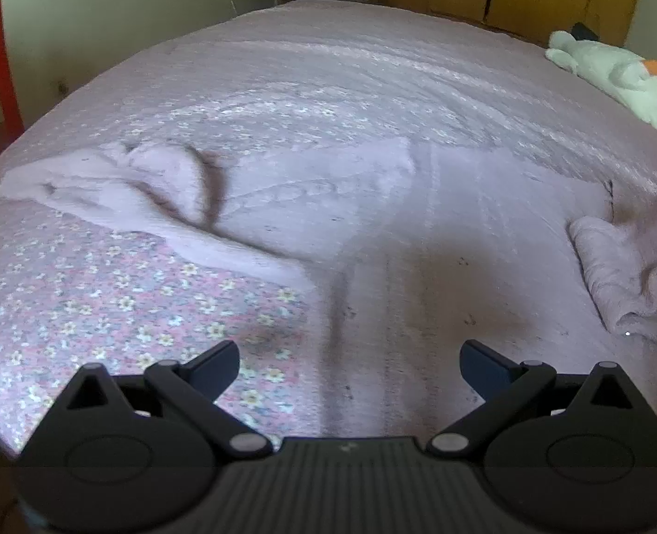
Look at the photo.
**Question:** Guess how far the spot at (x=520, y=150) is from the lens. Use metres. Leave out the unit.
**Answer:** 0.356

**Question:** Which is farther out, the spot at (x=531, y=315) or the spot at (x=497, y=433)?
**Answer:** spot at (x=531, y=315)

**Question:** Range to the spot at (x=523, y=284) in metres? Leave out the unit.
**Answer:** 0.220

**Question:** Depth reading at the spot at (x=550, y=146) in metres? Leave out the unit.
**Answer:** 0.373

